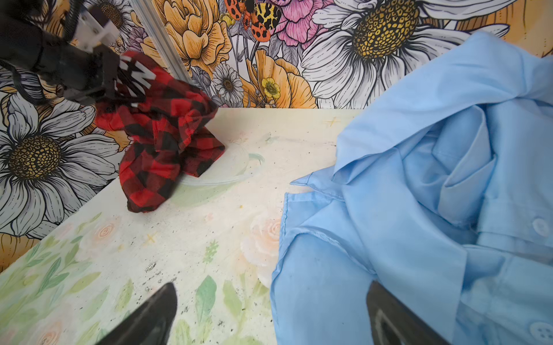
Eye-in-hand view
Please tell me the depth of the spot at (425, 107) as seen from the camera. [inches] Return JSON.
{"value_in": 7.5}

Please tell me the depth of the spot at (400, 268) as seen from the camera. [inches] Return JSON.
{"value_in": 6.9}

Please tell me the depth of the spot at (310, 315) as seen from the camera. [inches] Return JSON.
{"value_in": 8.2}

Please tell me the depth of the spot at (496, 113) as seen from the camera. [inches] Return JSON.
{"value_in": 6.6}

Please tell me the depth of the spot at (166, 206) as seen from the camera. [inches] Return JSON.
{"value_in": 16.0}

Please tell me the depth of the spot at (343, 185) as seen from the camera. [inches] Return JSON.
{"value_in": 9.7}

